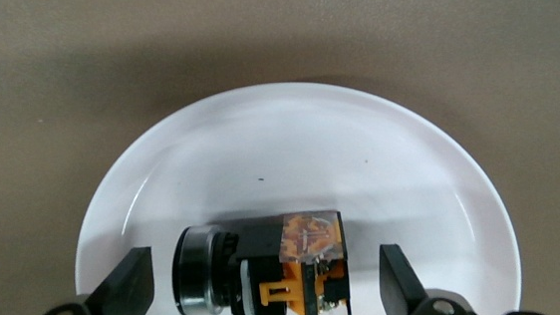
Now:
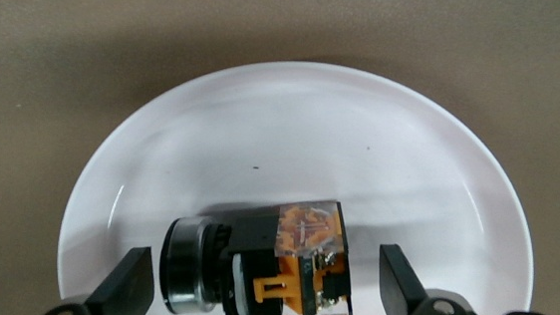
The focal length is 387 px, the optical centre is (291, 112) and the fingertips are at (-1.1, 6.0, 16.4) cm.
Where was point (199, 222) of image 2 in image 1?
[208, 230]
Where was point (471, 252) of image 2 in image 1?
[464, 256]
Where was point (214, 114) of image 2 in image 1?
[222, 129]
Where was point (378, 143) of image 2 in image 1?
[375, 156]
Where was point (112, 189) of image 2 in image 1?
[126, 200]
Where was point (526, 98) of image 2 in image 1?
[513, 114]
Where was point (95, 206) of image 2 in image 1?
[110, 216]
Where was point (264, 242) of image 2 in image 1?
[269, 249]
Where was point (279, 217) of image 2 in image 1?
[283, 226]
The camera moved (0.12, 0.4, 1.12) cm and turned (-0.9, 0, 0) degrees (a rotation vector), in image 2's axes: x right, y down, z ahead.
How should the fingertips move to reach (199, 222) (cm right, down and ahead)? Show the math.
In image 1: (208, 230)
Lens distortion: small
Without the rotation = (208, 230) rotated by (0.9, 0, 0) degrees = (208, 223)
Shift in x = 208 − 199 = 9 px, too small to triangulate
Depth ≈ 14.7 cm
Right of the camera = (x − centre x) × depth / focal length = (199 − 291) × 14.7 / 387 = -3.5 cm
Down from the camera = (y − centre y) × depth / focal length = (222 − 112) × 14.7 / 387 = 4.2 cm
Offset = (right, down, depth) − fingertips = (-3.5, 4.2, 14.7) − (-1.1, 6.0, 16.4) = (-2.4, -1.8, -1.7) cm
Between the fingers? no
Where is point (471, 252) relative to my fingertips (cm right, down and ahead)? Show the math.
In image 1: (464, 256)
Lens distortion: small
Without the rotation = (464, 256) rotated by (0.9, 0, 0) degrees = (463, 249)
Shift in x = 463 − 471 = -8 px, too small to triangulate
Depth ≈ 15.8 cm
Right of the camera ≈ 7.5 cm
Down from the camera ≈ 5.8 cm
Offset = (right, down, depth) − fingertips = (7.5, 5.8, 15.8) − (-1.1, 6.0, 16.4) = (8.6, -0.2, -0.6) cm
Between the fingers? no
